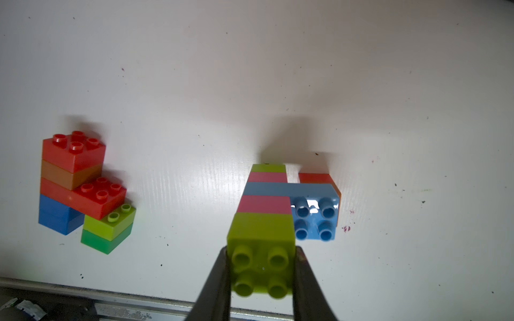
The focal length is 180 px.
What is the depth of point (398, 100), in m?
0.161
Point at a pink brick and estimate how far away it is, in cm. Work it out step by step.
Location: (252, 204)
Opposite edges: (239, 203), (290, 205)
Apparent size = √((290 - 239)² + (205 - 203)²) = 51 px
Actual size ≈ 3.0 cm
Depth = focal length × actual size / apparent size = 180 × 3.0 / 51 = 10.6 cm
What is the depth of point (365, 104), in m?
0.164
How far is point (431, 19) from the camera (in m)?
0.144
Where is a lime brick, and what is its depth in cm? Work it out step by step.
Location: (261, 249)
Opposite edges: (227, 254), (294, 256)
Apparent size = √((294 - 227)² + (256 - 254)²) = 67 px
Actual size ≈ 3.1 cm
Depth = focal length × actual size / apparent size = 180 × 3.1 / 67 = 8.3 cm
